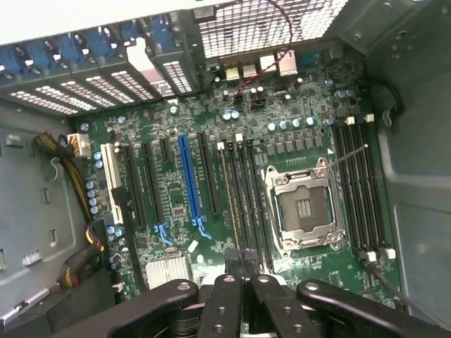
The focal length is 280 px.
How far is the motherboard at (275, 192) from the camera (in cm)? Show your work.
True size ≈ 30.5 cm
Opposite edges: (105, 222), (382, 174)
Size in pixels = √((382 − 105)² + (222 − 174)²) = 281 px
Distance = focal length × true size ÷ size in pixels = 280 × 30.5 ÷ 281 = 30.4 cm
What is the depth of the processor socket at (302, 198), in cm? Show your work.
True size ≈ 8.2 cm
Opposite edges: (298, 171), (310, 246)
Size in pixels = √((310 − 298)² + (246 − 171)²) = 76 px
Distance = focal length × true size ÷ size in pixels = 280 × 8.2 ÷ 76 = 30.2 cm
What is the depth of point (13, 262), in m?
0.200
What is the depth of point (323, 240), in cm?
29.7
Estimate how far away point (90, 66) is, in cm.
19.4
